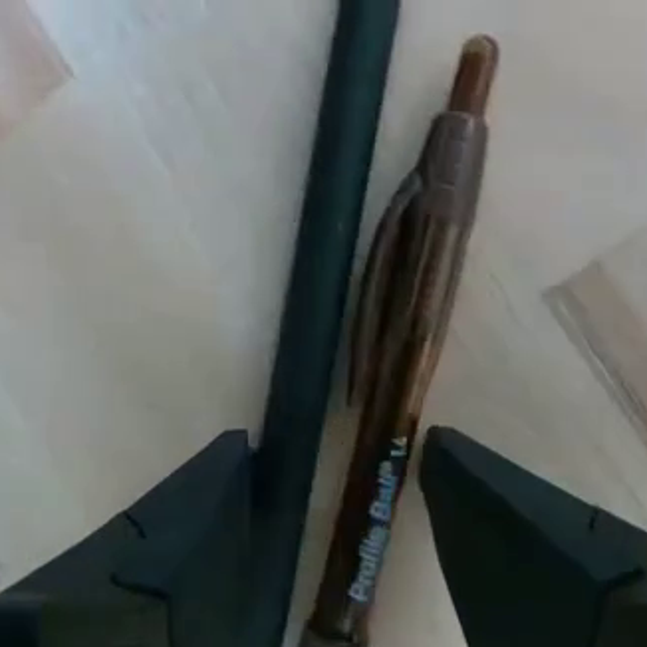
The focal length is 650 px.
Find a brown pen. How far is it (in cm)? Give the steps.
Location: (425, 225)
Opposite edges: (352, 365), (427, 383)
Apparent size = sqrt((427 - 352)^2 + (383 - 365)^2) = 77 px
Real size: about 1.2 cm
Depth = focal length * real size / apparent size = 650 * 1.2 / 77 = 10.1 cm
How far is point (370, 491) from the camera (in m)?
0.097
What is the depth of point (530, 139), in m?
0.094
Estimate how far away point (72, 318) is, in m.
0.106
